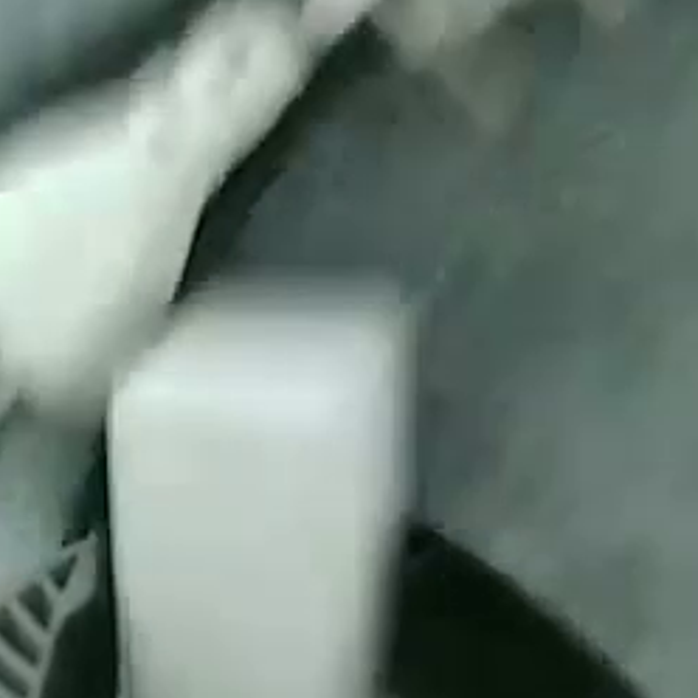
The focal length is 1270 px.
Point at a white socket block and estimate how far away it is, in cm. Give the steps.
Pixel: (260, 426)
Endpoints: (119, 596), (381, 596)
Size in pixels = 381 - 119 = 262 px
Real size ≈ 2.3 cm
Distance from the camera = focal length · real size / size in pixels = 1270 · 2.3 / 262 = 11.1 cm
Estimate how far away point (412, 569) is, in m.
0.116
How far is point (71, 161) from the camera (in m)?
0.113
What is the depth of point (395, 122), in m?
0.125
